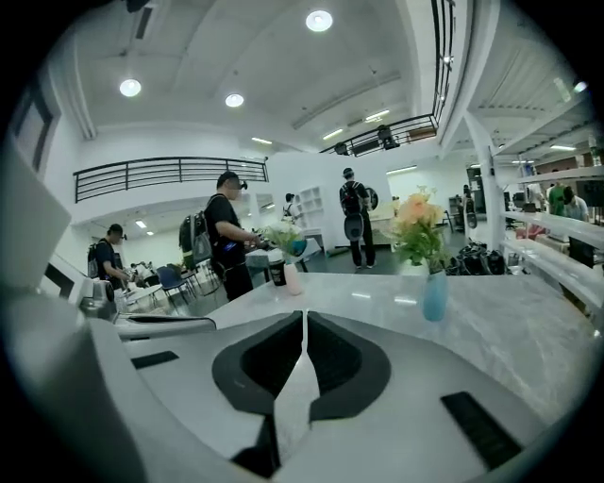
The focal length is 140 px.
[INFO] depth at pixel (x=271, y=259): 66.4 centimeters
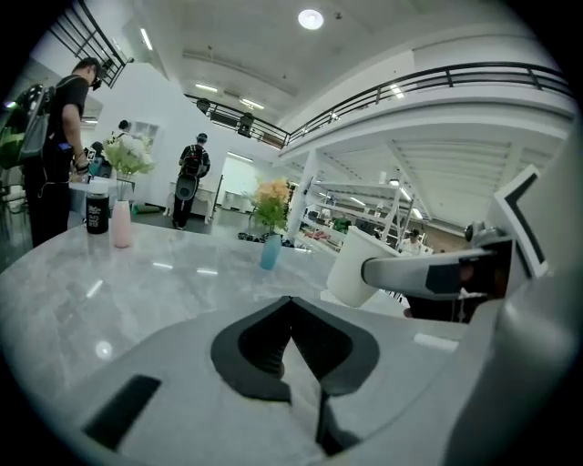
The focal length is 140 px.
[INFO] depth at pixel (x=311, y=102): 394.9 centimeters
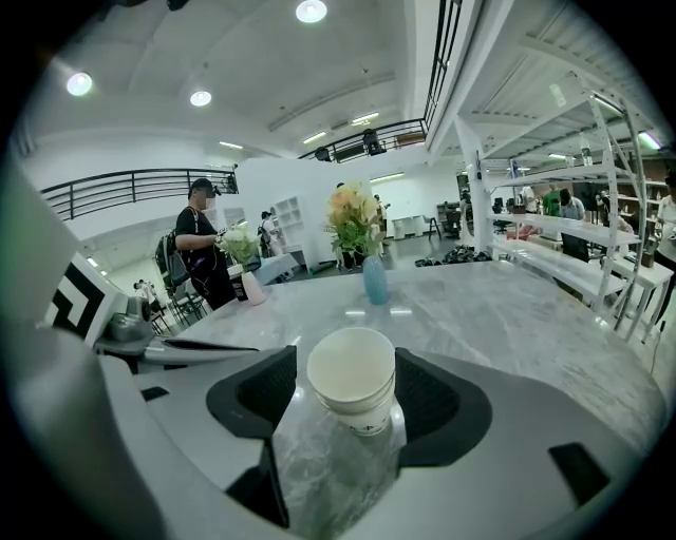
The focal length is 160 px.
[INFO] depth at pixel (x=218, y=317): 52.1 centimeters
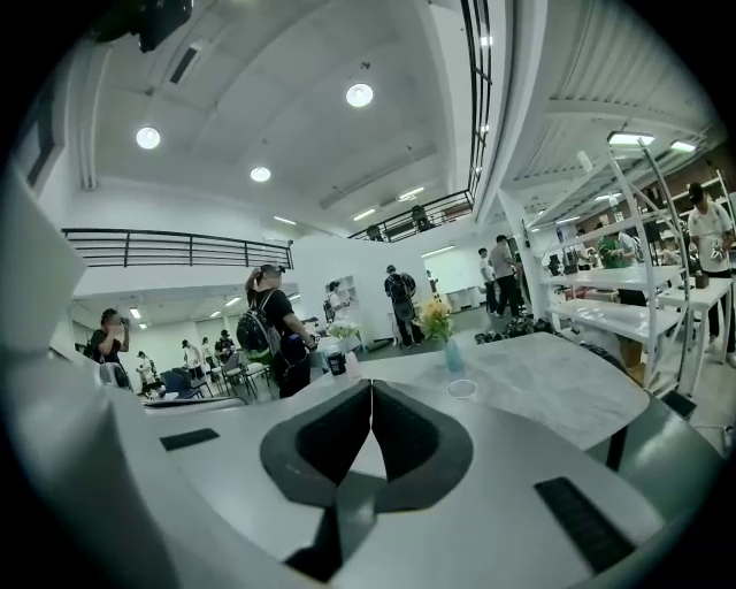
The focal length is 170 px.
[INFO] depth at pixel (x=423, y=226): 509.2 centimeters
